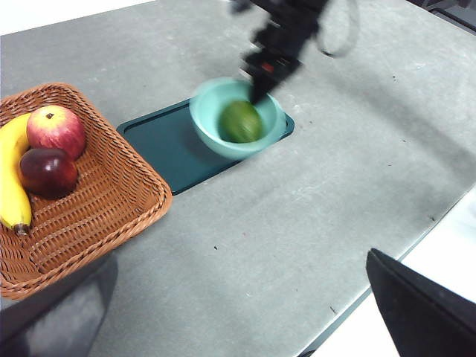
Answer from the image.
> Sideways distance, fingertips to the tray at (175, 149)?
4.2in left
> What's the straight-line gap from fingertip to the yellow banana?
about 15.4in
> What's the approach-axis offset to the avocado from the fingertips?
about 15.6in
> The basket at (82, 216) sideways from the fingers: how far?
8.0in left
> Follow the gripper's pointing line: does it get within 2in of the avocado? Return a boolean.
true
> Along the approach axis, how far is the tray ahead of the jaws?
about 15.9in
> What is the projected distance from the fingertips to the basket along the approach direction?
about 11.0in
